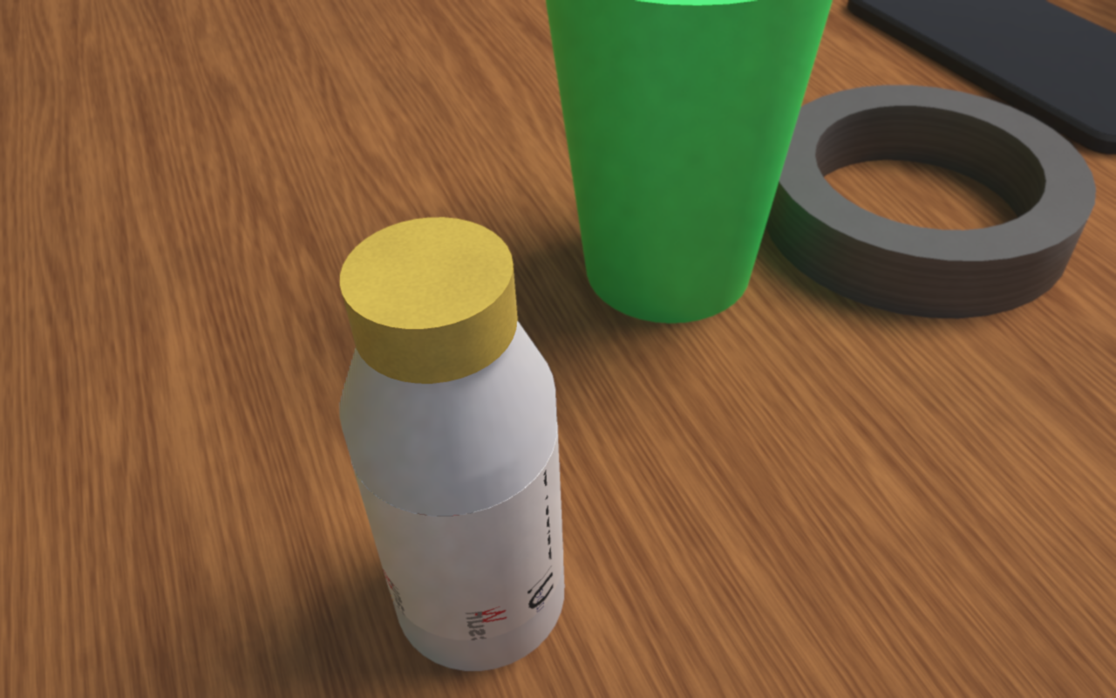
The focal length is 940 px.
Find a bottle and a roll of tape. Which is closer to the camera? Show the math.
Bottle: at (453, 441), depth ≈ 16.7 cm
Roll of tape: at (927, 256), depth ≈ 28.8 cm
Depths: 16.7 < 28.8
Closer to the camera: bottle
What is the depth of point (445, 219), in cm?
17.3
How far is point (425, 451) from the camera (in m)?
0.168
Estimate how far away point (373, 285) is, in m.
0.160
